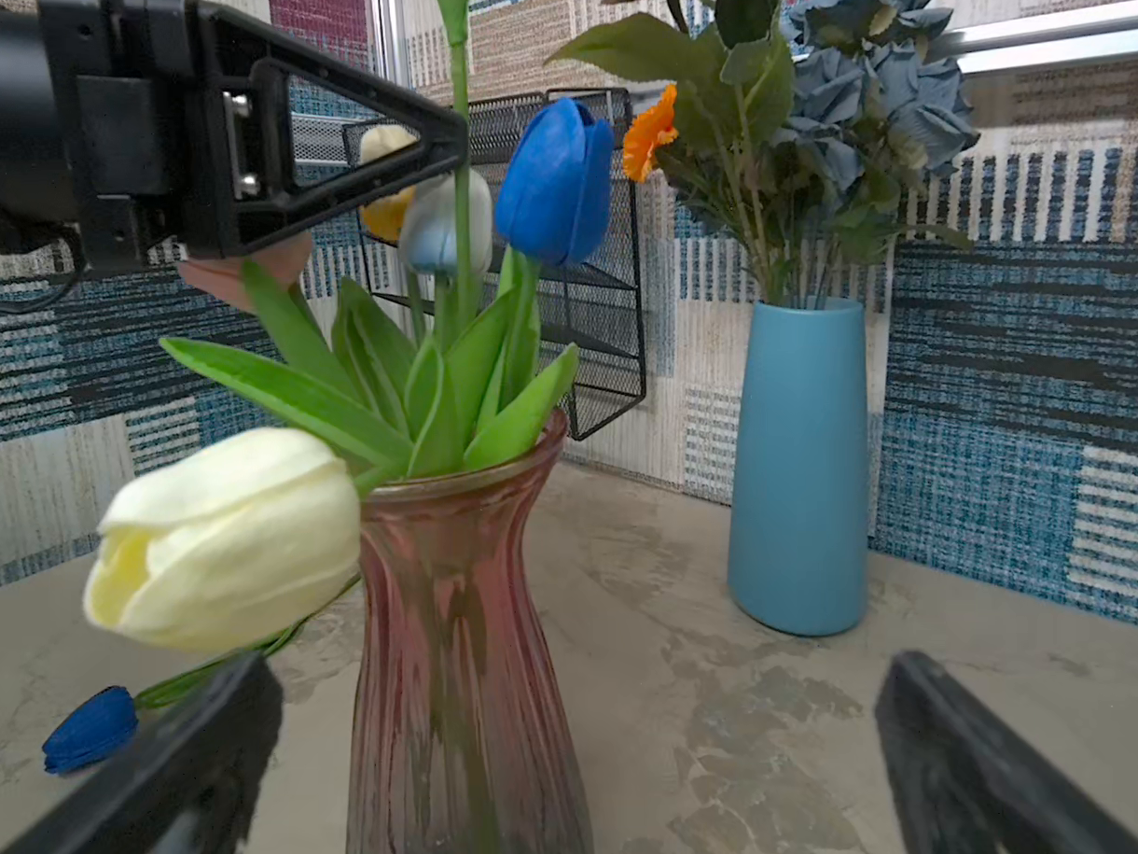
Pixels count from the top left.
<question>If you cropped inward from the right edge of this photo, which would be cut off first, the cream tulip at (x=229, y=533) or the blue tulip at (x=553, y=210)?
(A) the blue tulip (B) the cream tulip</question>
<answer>A</answer>
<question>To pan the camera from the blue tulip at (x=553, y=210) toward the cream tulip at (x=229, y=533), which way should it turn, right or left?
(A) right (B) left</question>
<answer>B</answer>
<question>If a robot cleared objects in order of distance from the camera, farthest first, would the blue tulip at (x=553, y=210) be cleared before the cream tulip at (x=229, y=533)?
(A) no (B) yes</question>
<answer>B</answer>
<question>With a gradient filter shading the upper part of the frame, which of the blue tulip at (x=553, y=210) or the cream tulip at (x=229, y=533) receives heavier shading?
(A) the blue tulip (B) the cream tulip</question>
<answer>A</answer>
